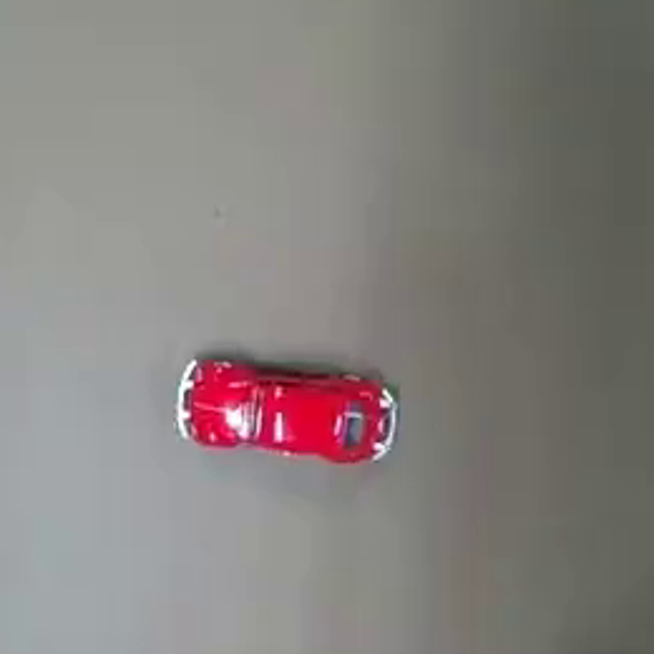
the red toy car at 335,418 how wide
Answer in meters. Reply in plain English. It measures about 0.041 metres.
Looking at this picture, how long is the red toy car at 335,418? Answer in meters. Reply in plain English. Around 0.119 metres long.
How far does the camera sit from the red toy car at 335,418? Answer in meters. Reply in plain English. I'd estimate 0.507 metres.
